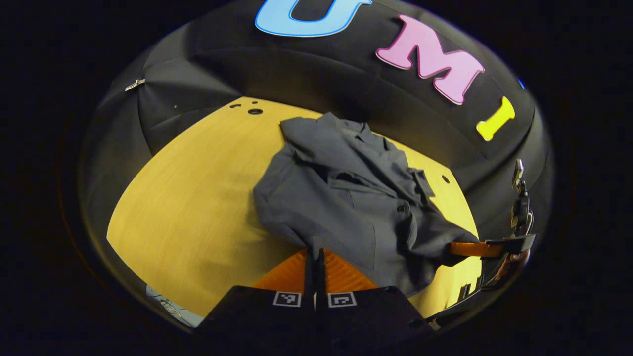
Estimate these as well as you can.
Input: Work out how far the yellow wooden table at <198, 198> is from the camera's viewpoint. Tell me briefly.
Output: The depth is 21.6 cm.
Input: What distance separates the dark grey garment at <346, 207> from the camera? Tell me briefly.
Output: 26.6 cm.
Input: Calculate the distance from the yellow wooden table at <198, 198> to the spot at <336, 174>. Tell me briefly.
Output: My estimate is 25.6 cm.
Input: How far is the dark grey garment at <346, 207> to the black cloth wall at <321, 64>? Tell me briefly.
Output: roughly 46.1 cm
